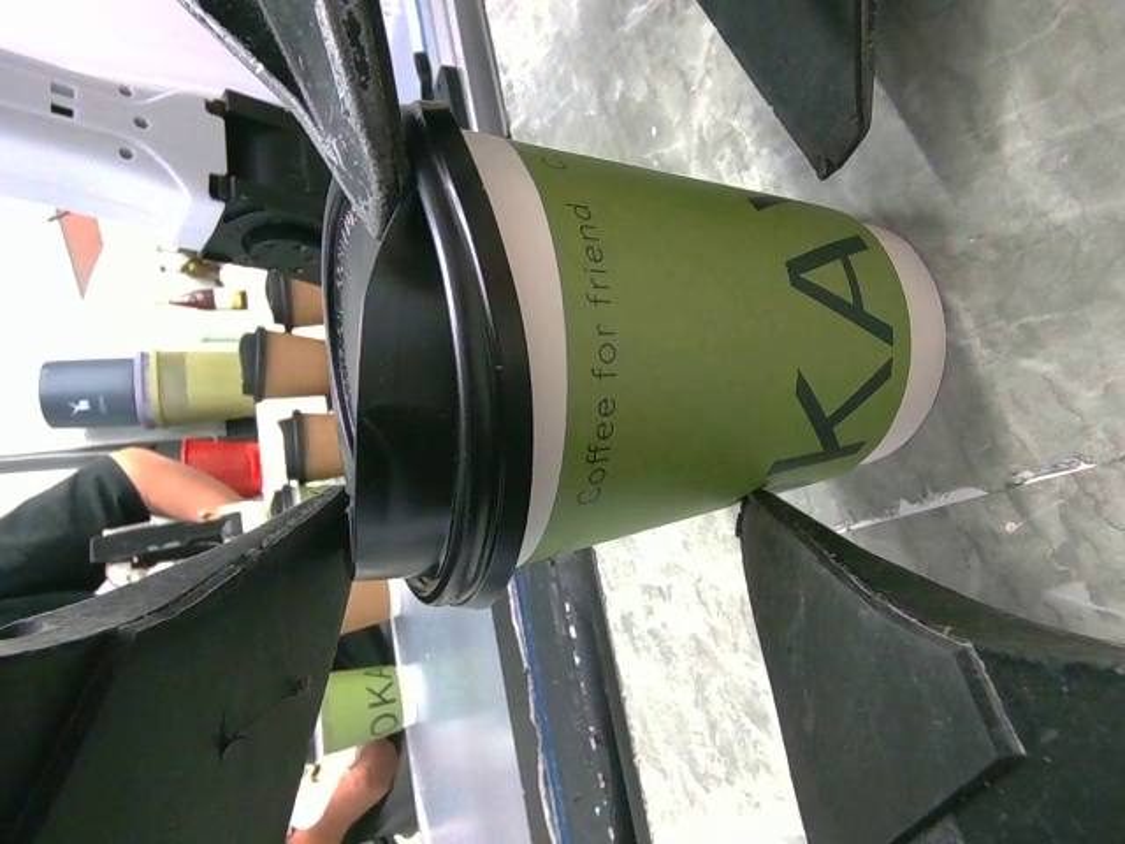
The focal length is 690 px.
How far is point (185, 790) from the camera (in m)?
0.083
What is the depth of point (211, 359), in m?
2.267
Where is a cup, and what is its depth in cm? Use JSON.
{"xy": [645, 347], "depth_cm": 10.6}
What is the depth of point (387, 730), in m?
0.714
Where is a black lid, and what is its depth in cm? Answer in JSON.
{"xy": [428, 347], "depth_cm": 9.6}
